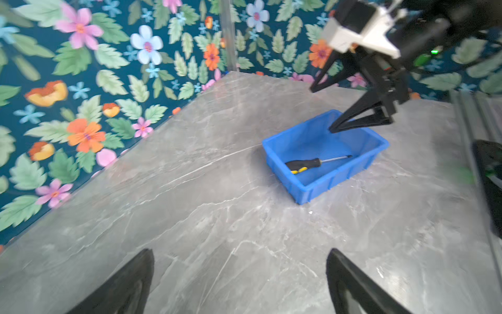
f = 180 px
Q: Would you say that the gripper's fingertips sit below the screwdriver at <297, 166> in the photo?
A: Yes.
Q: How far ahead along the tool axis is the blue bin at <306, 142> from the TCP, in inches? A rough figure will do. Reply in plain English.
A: The approach-axis offset between the TCP and the blue bin at <306, 142> is 13 in.
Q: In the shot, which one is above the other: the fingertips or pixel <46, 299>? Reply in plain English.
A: The fingertips appear above pixel <46, 299> in the shot.
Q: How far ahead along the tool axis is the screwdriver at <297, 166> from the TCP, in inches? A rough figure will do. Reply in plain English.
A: The approach-axis offset between the TCP and the screwdriver at <297, 166> is 10 in.
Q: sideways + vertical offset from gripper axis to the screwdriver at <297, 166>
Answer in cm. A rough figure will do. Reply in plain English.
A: To line the gripper up with the screwdriver at <297, 166> in its own frame, it should move 12 cm right and 9 cm down.
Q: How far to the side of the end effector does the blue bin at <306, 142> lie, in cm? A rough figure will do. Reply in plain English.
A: To line the gripper up with the blue bin at <306, 142>, it needs to move 16 cm right.
